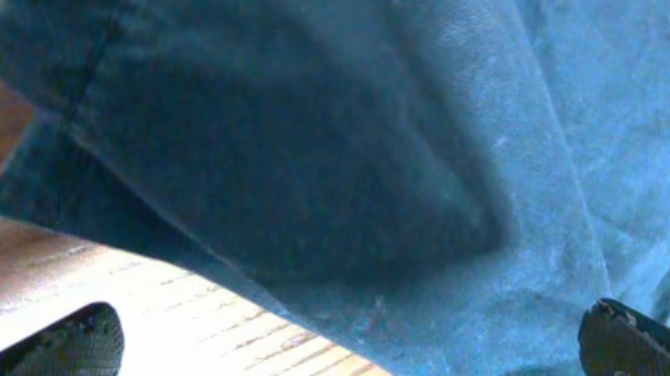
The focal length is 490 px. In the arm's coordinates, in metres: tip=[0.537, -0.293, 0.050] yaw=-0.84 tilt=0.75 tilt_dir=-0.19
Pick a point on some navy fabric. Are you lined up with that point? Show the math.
Navy fabric: at (428, 103)
Spot straight below the gripper: (254, 277)
Offset right in the picture ~ 0.046 m
Offset up in the picture ~ 0.047 m
Picture right, in the arm's axes = (cos(yaw), sin(yaw)) = (cos(-0.84), sin(-0.84)) = (0.667, -0.745)
Picture up, in the arm's axes = (-sin(yaw), cos(yaw)) = (0.745, 0.667)
Move = offset right * picture right + offset up * picture up = 0.046 * (0.667, -0.745) + 0.047 * (0.745, 0.667) = (0.066, -0.003) m
New position = tip + move = (0.537, -0.293) + (0.066, -0.003) = (0.603, -0.296) m
Length of the move = sqrt(0.066**2 + (-0.003)**2) = 0.066 m
Lined up (within 0.02 m)? 0.066 >= 0.02, so no
